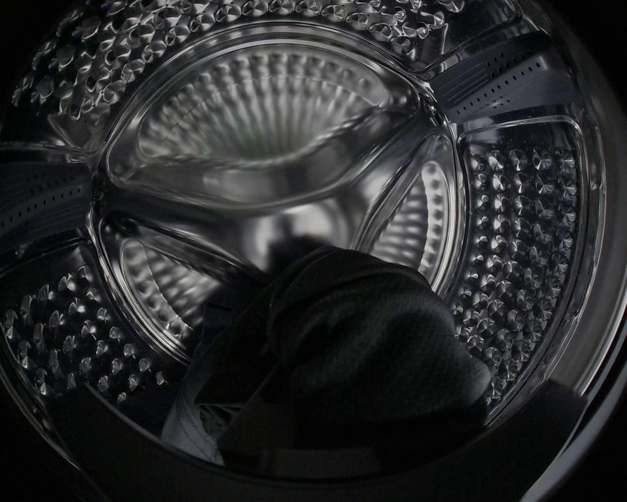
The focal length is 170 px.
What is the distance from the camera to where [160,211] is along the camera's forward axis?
0.429 ft

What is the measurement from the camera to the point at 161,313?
15.7 centimetres

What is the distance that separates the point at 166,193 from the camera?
0.125m
